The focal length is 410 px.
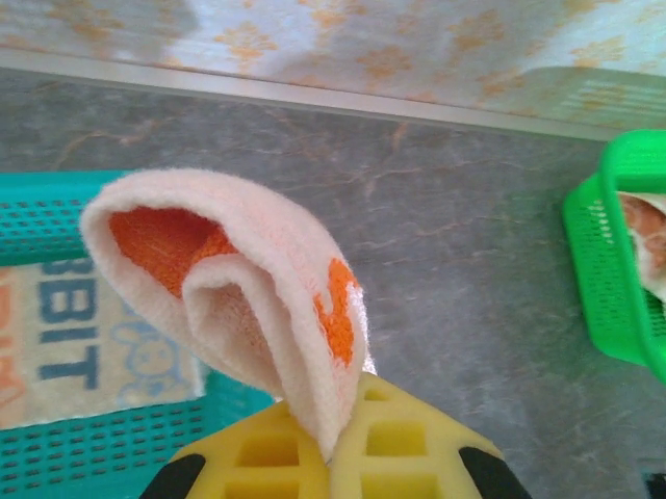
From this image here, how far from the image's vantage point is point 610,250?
422 millimetres

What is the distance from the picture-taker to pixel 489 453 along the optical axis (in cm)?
6.2

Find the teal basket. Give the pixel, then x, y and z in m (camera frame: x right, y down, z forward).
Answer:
[62,457], at (-0.209, 0.164, 0.319)

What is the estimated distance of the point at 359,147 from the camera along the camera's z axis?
444 millimetres

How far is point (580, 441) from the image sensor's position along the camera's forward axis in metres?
0.436

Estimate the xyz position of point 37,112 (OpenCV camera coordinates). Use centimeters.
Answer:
(-26.6, -12.6, 37.1)

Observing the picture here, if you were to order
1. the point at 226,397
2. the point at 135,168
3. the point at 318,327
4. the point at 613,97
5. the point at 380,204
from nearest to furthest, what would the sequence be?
the point at 318,327 → the point at 226,397 → the point at 135,168 → the point at 380,204 → the point at 613,97

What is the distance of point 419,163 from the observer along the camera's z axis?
45.9 centimetres

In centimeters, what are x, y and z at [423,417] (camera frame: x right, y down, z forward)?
(1.6, 2.9, 7.1)

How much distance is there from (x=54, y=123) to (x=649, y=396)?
693 millimetres

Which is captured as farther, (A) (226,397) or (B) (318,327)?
(A) (226,397)

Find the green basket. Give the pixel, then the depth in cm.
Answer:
[609,281], 42.4 cm

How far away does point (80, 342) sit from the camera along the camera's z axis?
1.050ft

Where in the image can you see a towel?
(255,291)

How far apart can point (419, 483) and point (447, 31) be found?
1.379ft

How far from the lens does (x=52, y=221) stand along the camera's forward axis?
298 mm

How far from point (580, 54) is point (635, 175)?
0.558ft

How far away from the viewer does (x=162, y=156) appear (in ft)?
1.281

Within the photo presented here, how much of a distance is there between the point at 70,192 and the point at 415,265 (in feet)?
1.029

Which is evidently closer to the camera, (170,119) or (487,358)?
(170,119)
